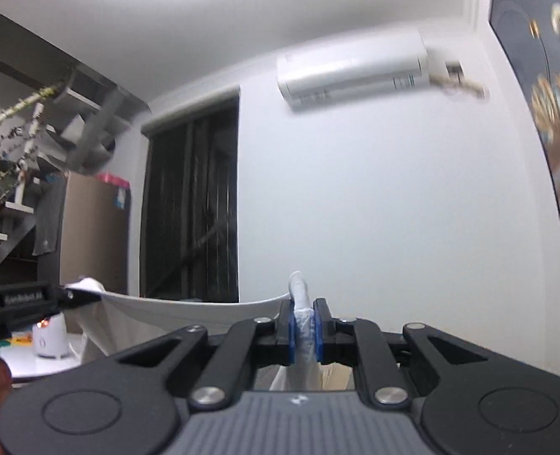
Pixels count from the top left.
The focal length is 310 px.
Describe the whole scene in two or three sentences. A dark gripper at the bottom of the view is pinching a pale cloth, which stretches off to the left. Behind it is a plain white wall with an air conditioner mounted high up and a tall dark opening to the left. Cluttered shelves stand at the left edge, and grey-blue fabric hangs at the upper right.
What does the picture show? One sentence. A black gripper holds up a piece of pale cloth in a room with white walls.
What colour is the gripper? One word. Black
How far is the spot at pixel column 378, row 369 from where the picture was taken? 6 cm
